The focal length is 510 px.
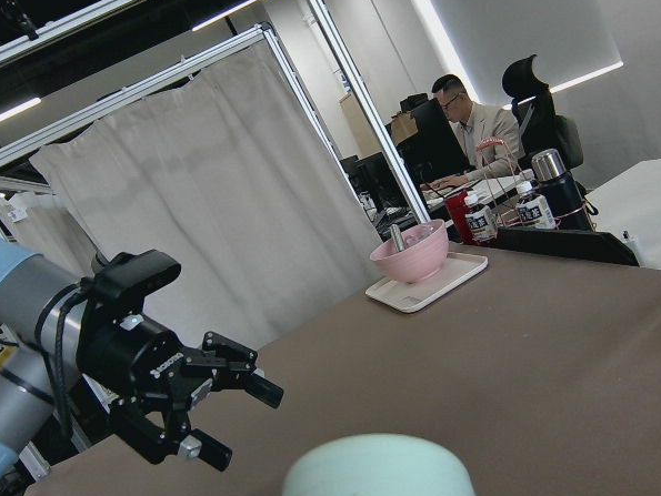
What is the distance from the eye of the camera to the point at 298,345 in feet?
4.063

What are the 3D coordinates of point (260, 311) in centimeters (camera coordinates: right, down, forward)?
(-26.6, 24.1, 195.3)

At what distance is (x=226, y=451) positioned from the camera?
0.424m

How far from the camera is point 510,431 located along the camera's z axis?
57.0cm

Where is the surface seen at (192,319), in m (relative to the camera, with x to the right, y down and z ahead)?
(-0.506, 0.261, 1.893)

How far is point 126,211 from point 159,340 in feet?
4.908

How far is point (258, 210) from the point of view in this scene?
6.365 ft

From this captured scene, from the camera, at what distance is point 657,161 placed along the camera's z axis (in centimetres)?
148.1

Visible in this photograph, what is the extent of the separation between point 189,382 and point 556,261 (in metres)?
0.712

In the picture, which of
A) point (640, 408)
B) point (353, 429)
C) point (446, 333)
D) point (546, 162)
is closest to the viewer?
point (640, 408)

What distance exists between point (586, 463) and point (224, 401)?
0.817 m

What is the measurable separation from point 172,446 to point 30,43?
1145mm

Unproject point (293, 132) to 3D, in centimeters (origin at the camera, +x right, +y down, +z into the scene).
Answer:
(-13.8, -43.7, 194.5)

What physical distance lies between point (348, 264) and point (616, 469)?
1561 millimetres

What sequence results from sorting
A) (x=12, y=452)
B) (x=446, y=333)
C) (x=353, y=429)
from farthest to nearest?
(x=446, y=333) → (x=353, y=429) → (x=12, y=452)

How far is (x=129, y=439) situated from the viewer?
427mm

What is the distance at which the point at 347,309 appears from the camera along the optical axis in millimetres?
1305

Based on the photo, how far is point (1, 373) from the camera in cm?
48.2

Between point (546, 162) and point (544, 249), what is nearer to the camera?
point (544, 249)

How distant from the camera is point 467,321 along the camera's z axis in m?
0.889

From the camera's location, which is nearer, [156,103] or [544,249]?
[544,249]

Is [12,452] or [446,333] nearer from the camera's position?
[12,452]

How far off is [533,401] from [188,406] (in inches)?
15.37
